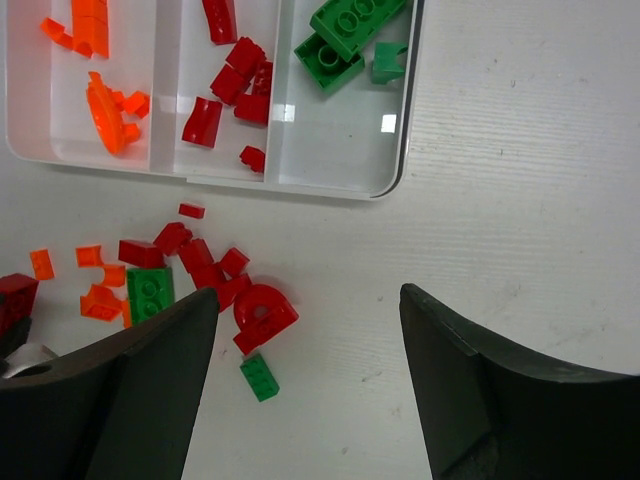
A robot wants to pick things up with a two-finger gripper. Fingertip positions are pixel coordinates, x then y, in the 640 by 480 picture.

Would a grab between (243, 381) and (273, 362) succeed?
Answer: Yes

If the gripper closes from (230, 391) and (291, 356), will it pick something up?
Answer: Yes

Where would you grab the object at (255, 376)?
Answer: [[239, 386], [282, 364]]

